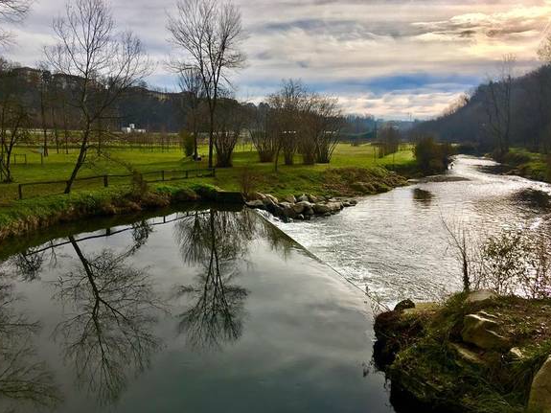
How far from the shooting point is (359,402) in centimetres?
751

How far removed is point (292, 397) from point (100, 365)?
4.05m

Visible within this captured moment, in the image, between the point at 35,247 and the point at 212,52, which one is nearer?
the point at 35,247

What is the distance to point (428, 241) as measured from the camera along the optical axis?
1795 centimetres

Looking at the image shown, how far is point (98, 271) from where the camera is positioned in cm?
1462

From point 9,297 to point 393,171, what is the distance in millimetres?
40518

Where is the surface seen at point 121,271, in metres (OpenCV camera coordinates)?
(-5.23, 2.21, 14.55)

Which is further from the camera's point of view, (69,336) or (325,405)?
(69,336)

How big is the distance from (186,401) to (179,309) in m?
4.12

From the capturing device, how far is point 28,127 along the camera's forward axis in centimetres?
2776

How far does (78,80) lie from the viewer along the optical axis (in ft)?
77.0

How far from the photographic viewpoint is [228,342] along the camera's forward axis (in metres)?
9.63

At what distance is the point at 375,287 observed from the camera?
1272 centimetres

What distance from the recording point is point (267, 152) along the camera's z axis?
4251 cm

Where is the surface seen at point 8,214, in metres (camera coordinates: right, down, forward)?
(-11.57, 0.33, 18.63)

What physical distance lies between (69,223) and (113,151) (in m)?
24.3

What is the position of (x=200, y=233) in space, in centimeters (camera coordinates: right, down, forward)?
(-350, 126, 2012)

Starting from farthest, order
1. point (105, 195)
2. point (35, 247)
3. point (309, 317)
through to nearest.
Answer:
point (105, 195) > point (35, 247) > point (309, 317)

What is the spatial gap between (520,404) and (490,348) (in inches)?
45.7

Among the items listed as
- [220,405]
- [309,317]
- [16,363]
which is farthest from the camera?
[309,317]

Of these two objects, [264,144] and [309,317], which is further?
[264,144]

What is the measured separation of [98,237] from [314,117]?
96.3ft

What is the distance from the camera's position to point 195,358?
29.2 ft
